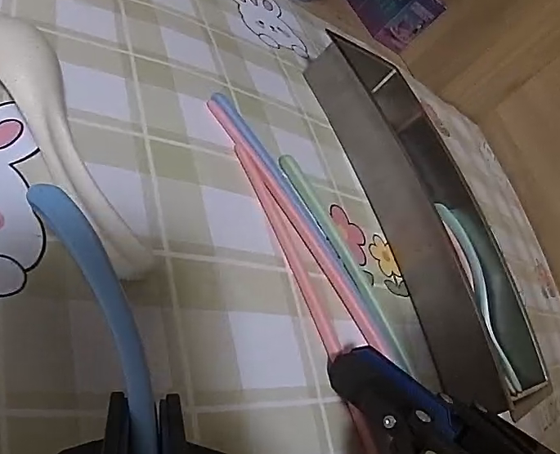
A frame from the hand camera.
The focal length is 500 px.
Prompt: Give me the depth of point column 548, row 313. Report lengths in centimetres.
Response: 53.8cm, roughly.

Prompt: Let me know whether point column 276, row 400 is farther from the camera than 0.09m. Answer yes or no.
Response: Yes

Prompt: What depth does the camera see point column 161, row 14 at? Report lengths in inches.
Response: The depth is 11.6in.

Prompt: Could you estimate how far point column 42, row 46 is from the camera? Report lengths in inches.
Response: It's 7.6in away.

